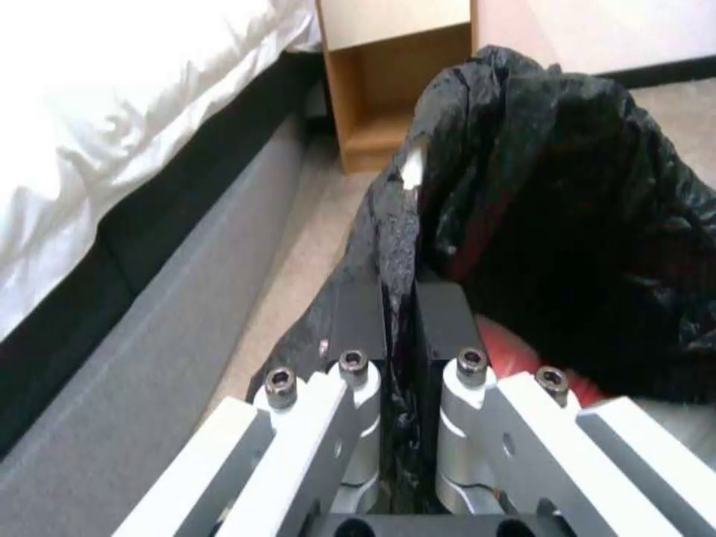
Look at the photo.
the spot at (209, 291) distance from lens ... 0.649 m
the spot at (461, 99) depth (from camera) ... 0.149 m
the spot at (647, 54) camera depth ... 1.079 m
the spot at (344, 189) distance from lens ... 1.071 m
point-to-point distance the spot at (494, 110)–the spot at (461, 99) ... 0.019 m
